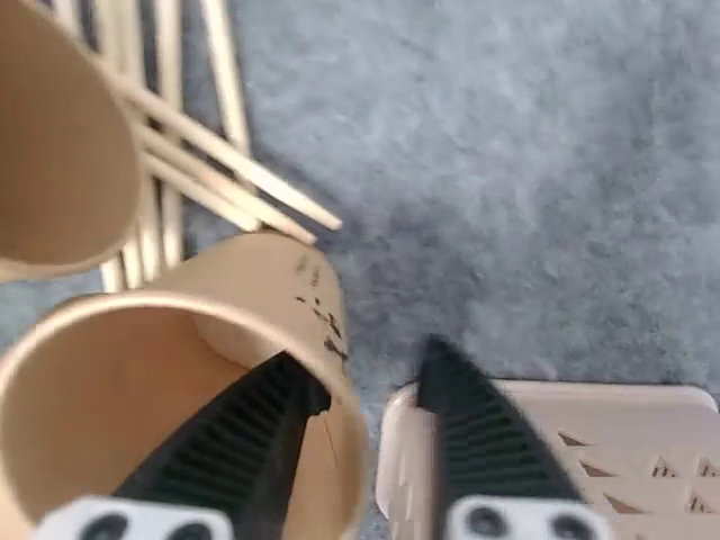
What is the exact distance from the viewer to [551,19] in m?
0.17

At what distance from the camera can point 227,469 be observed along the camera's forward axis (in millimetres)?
86

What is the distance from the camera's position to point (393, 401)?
20.5cm

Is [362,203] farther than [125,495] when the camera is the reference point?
Yes

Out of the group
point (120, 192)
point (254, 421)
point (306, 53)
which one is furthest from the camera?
point (306, 53)

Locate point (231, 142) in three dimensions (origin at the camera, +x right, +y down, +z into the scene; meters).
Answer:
(-0.047, -0.043, 0.169)

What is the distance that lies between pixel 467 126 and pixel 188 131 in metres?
0.09

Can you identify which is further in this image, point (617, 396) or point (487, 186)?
point (617, 396)

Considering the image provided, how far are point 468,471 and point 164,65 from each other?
14.8cm

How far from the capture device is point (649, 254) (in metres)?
0.20

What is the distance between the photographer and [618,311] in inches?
8.04

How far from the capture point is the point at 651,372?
0.21 m

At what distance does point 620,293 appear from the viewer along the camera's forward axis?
0.20 m

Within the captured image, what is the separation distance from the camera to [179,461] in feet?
0.28

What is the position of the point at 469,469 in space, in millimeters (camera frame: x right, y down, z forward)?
(17, 34, 88)

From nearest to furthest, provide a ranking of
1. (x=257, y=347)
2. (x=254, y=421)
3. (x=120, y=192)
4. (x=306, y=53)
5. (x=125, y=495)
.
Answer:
(x=125, y=495) → (x=254, y=421) → (x=120, y=192) → (x=306, y=53) → (x=257, y=347)

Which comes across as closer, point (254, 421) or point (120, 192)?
point (254, 421)

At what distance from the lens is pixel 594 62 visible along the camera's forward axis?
0.574ft

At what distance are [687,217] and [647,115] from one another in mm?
44

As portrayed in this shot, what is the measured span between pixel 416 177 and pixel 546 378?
10.1 centimetres

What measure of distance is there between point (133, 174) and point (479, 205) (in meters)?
0.12

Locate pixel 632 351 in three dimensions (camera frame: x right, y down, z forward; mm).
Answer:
(108, 33, 211)

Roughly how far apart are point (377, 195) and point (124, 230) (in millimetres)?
83
